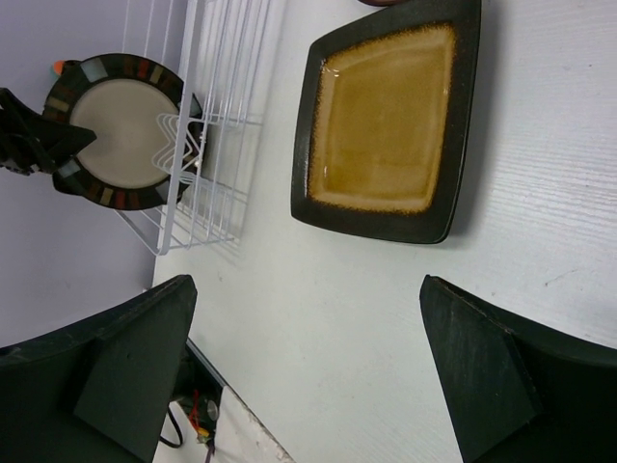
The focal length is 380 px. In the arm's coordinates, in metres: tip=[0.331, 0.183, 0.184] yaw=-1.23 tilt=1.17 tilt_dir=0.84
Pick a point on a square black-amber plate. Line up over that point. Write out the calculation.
Square black-amber plate: pixel (425, 226)
Where the gripper would land: (501, 272)
Error right in the image ≈ -0.046 m
Error up in the image ≈ 0.035 m
Image right, in the arm's axes = (cos(yaw), sin(yaw)) = (cos(-1.23), sin(-1.23)) = (0.334, -0.942)
Image up, in the arm's axes = (-sin(yaw), cos(yaw)) = (0.942, 0.334)
Move = error right × image right + error up × image up = -0.046 × (0.334, -0.942) + 0.035 × (0.942, 0.334) = (0.018, 0.055) m
Goal = tip + move = (0.331, 0.183) + (0.018, 0.055) = (0.349, 0.238) m
Length of the move = √(0.018² + 0.055²) = 0.058 m
Lined up before moving (within 0.02 m)? 0.058 ≥ 0.02, so no
